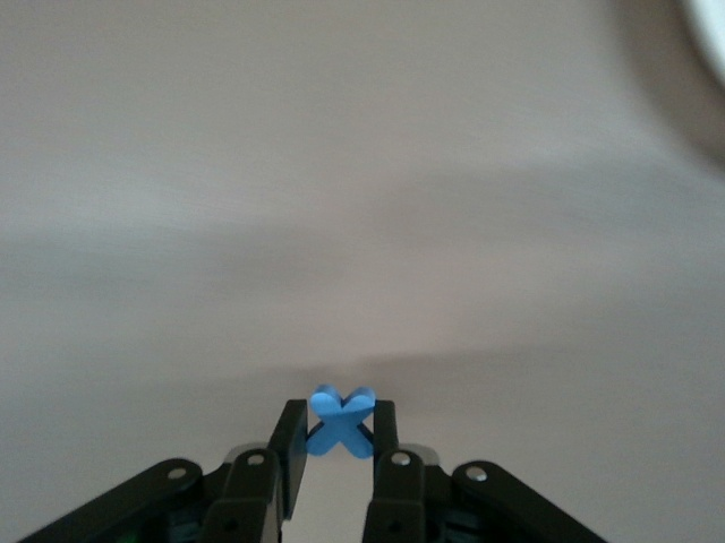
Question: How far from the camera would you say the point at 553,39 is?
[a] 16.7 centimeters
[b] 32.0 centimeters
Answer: a

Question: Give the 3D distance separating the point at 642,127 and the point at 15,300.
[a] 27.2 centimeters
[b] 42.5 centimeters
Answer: a

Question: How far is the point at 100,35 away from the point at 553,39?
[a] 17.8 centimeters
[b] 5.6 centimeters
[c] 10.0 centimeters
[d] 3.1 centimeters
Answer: a

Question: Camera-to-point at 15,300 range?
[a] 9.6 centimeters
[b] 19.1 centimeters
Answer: b

